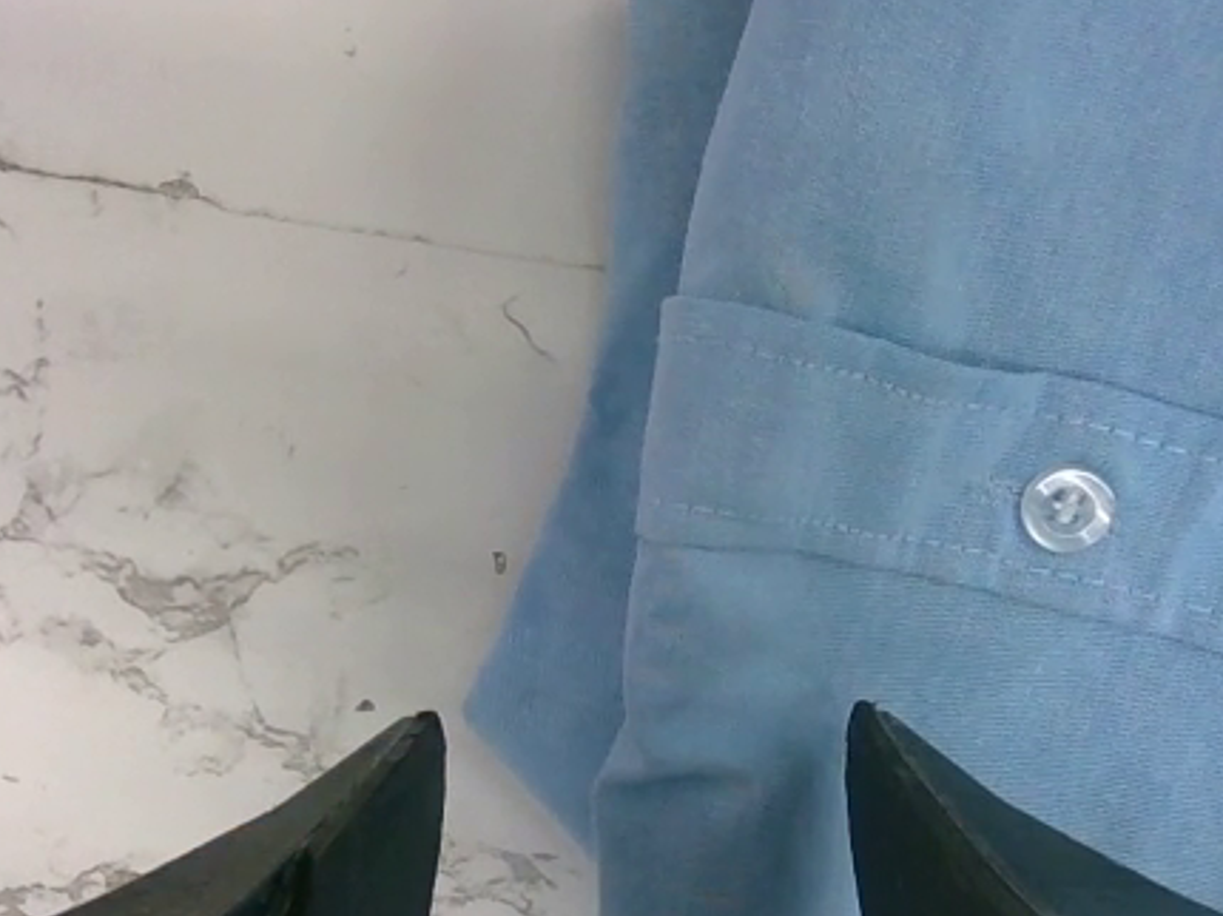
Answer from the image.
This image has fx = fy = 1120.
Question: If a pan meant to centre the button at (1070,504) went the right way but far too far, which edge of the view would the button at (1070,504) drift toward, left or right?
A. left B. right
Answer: A

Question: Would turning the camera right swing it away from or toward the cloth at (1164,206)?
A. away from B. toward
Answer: B

